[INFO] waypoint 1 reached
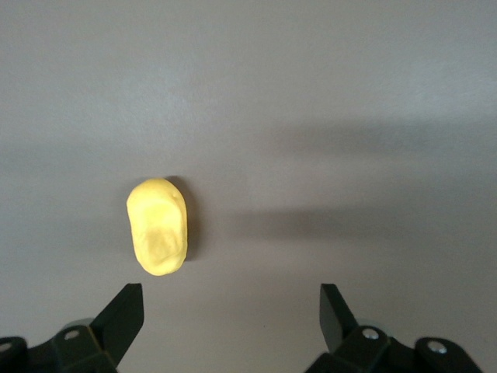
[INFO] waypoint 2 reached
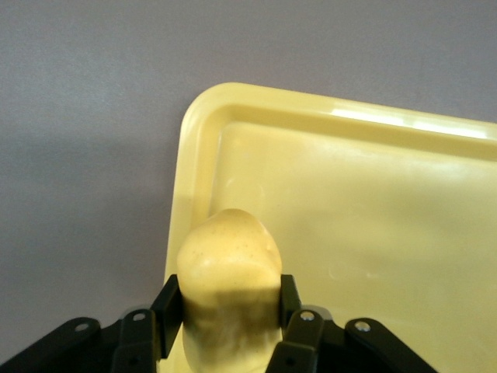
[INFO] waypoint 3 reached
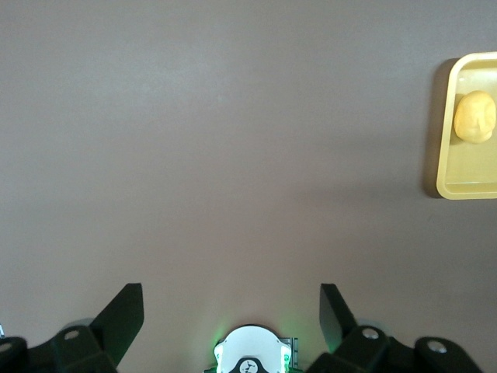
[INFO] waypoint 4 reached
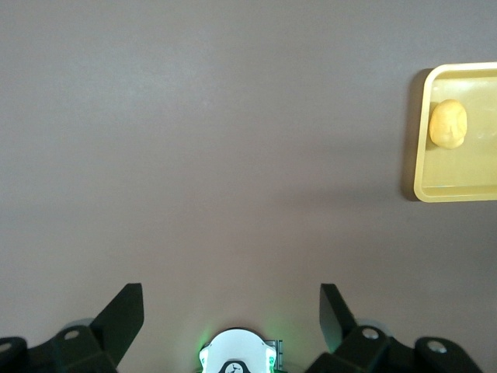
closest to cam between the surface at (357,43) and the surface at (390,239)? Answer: The surface at (357,43) and the surface at (390,239) differ in depth, and the closer of them is the surface at (357,43).
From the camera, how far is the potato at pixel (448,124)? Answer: The depth of the potato at pixel (448,124) is 54.5 centimetres.
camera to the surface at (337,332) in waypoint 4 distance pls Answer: The distance from the camera to the surface at (337,332) in waypoint 4 comes out to 11.8 centimetres.
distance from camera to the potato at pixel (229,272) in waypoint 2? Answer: The distance from the camera to the potato at pixel (229,272) in waypoint 2 comes out to 12.1 centimetres.
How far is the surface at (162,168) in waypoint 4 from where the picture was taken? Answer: The depth of the surface at (162,168) in waypoint 4 is 61.6 centimetres.
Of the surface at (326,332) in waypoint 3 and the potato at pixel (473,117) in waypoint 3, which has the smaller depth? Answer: For the surface at (326,332) in waypoint 3 versus the potato at pixel (473,117) in waypoint 3, closer to the camera is the surface at (326,332) in waypoint 3.
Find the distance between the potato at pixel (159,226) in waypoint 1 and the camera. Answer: From the lens, the potato at pixel (159,226) in waypoint 1 is about 26.3 centimetres away.
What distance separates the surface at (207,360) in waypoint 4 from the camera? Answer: From where the picture was taken, the surface at (207,360) in waypoint 4 is about 68.4 centimetres away.
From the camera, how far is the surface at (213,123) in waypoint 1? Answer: The surface at (213,123) in waypoint 1 is at a depth of 28.7 centimetres.
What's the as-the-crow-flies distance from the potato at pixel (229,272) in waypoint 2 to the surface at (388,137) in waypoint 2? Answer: The estimated distance from the surface at (388,137) in waypoint 2 to the potato at pixel (229,272) in waypoint 2 is 16.4 centimetres.
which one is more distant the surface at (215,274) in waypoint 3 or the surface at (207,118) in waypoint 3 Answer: Of the pair the surface at (215,274) in waypoint 3 and the surface at (207,118) in waypoint 3, the one farther out is the surface at (215,274) in waypoint 3.
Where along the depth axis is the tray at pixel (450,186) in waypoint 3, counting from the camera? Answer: From where the picture was taken, the tray at pixel (450,186) in waypoint 3 is about 58.3 centimetres away.
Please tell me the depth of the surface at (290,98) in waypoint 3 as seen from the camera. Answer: The distance from the camera to the surface at (290,98) in waypoint 3 comes out to 56.6 centimetres.
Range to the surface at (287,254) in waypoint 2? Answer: Seen from the camera, the surface at (287,254) in waypoint 2 lies at a depth of 24.6 centimetres.
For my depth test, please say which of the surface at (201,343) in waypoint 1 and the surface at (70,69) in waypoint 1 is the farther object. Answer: In terms of distance to the camera, between the surface at (201,343) in waypoint 1 and the surface at (70,69) in waypoint 1 the larger belongs to the surface at (201,343) in waypoint 1.
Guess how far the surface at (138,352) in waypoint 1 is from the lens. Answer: From the lens, the surface at (138,352) in waypoint 1 is about 34.2 centimetres away.
